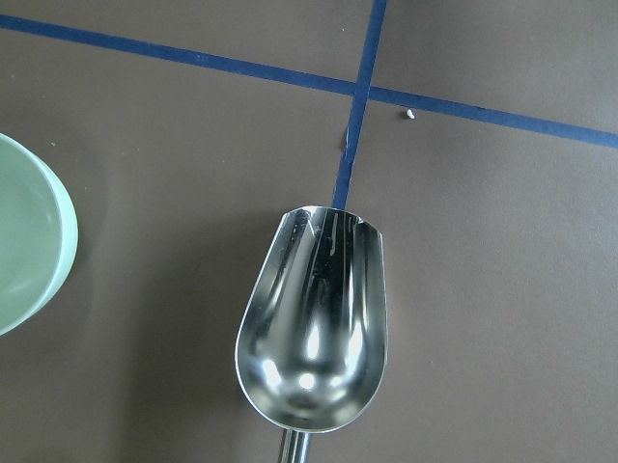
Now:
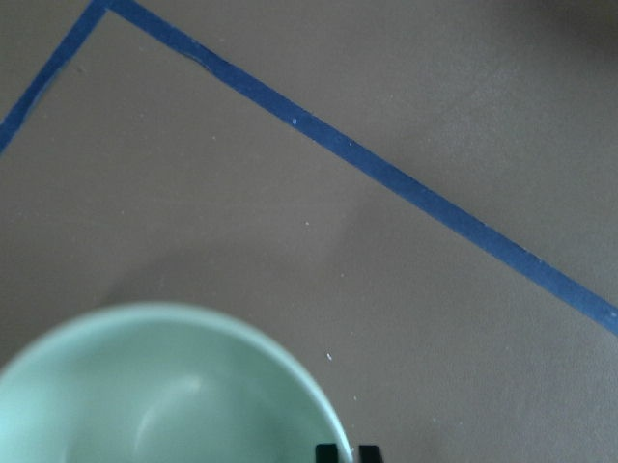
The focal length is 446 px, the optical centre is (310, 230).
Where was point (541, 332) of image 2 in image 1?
[163, 82]
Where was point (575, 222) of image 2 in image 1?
[160, 14]
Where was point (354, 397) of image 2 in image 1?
[76, 159]
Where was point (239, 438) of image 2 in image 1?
[20, 205]
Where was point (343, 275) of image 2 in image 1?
[44, 95]
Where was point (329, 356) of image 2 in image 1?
[53, 143]
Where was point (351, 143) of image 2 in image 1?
[20, 19]
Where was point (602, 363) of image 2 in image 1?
[202, 85]
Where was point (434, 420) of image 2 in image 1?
[123, 153]
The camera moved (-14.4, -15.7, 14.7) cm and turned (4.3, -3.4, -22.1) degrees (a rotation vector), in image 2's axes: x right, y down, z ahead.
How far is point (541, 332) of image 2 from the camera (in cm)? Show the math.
In image 1: (163, 82)
Lens distortion: small
Corrected for the turn = (163, 82) rotated by (-4.3, 3.4, 22.1) degrees = (252, 82)
Parallax in x = 252 - 541 = -289 px
Pixels from centre = 252 - 310 = -58 px
Depth = (focal length * move right - pixels from centre * move ahead) / parallax = (446 * (-14.4) - (-58) * 14.7) / (-289) = (-6422.4 - (-852.6)) / (-289) = -5569.8 / (-289) = 19.3 cm
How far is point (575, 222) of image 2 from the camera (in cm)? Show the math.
In image 1: (160, 14)
Lens distortion: small
Corrected for the turn = (160, 14) rotated by (-4.3, 3.4, 22.1) degrees = (274, 22)
Parallax in x = 274 - 575 = -301 px
Pixels from centre = 274 - 310 = -36 px
Depth = (focal length * move right - pixels from centre * move ahead) / parallax = (446 * (-14.4) - (-36) * 14.7) / (-301) = (-6422.4 - (-529.2)) / (-301) = -5893.2 / (-301) = 19.6 cm
